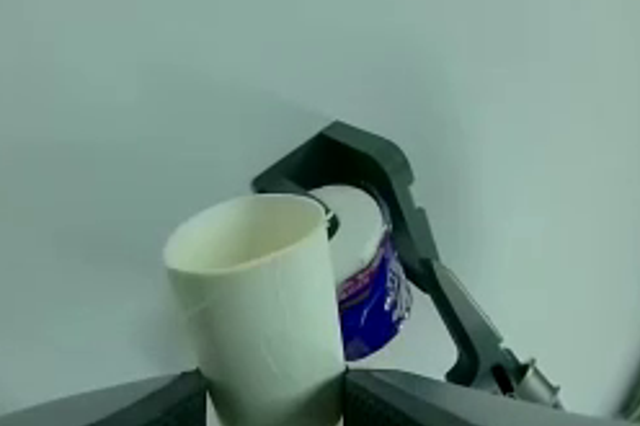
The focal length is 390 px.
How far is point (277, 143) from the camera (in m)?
0.336
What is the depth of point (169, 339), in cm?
35.9
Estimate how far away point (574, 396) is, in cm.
107.1
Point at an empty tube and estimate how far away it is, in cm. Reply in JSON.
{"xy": [261, 313], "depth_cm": 9.7}
